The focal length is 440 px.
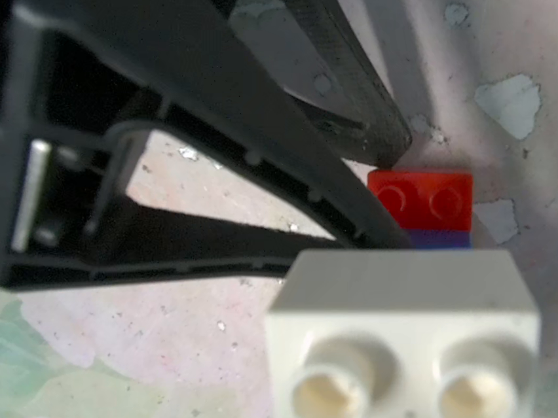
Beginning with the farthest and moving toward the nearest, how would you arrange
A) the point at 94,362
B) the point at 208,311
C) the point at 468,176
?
1. the point at 94,362
2. the point at 208,311
3. the point at 468,176

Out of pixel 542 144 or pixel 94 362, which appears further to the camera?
pixel 94 362

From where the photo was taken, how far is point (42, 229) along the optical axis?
0.297 feet

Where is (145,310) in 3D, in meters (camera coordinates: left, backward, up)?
(0.049, -0.193, -0.037)

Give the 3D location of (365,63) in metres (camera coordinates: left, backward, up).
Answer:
(-0.025, -0.122, 0.038)

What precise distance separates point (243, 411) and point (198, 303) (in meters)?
0.044

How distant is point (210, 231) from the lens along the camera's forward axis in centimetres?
10.6

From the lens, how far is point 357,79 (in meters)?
0.123

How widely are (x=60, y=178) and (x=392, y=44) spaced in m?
0.101

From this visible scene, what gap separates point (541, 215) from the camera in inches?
5.13

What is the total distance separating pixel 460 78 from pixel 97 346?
0.567 feet

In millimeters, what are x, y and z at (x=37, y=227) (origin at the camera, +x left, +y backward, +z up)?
(39, -90, -3)

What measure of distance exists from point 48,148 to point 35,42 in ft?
0.054

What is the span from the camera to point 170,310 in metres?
0.189

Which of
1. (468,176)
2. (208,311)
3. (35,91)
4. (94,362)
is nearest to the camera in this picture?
(35,91)

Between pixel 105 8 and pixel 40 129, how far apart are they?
0.018m

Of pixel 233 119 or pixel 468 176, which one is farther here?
pixel 468 176

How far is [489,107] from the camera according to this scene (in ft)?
0.430

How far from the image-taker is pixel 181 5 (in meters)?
0.076

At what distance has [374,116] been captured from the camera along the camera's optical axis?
0.128 m

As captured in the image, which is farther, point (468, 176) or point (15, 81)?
point (468, 176)

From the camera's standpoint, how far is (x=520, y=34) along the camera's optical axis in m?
0.124

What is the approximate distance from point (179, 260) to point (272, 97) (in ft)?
0.129
